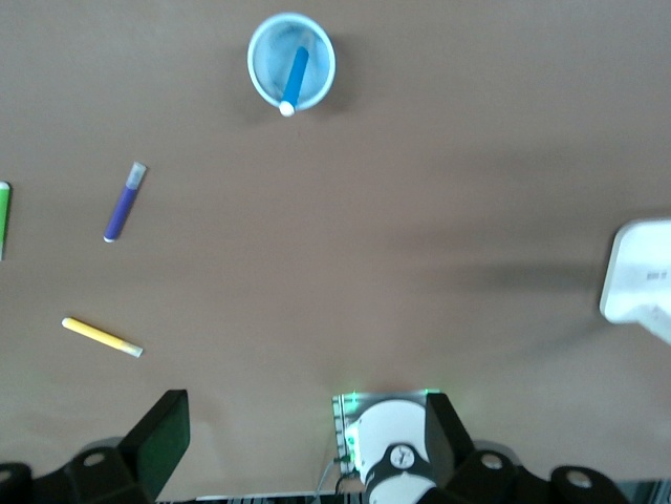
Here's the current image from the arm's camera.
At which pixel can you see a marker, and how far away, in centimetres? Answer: column 295, row 76, 44.0 centimetres
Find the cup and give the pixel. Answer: column 266, row 49
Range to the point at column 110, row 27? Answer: 49.1 centimetres
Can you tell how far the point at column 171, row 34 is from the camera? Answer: 49.4 centimetres
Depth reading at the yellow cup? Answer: no yellow cup visible
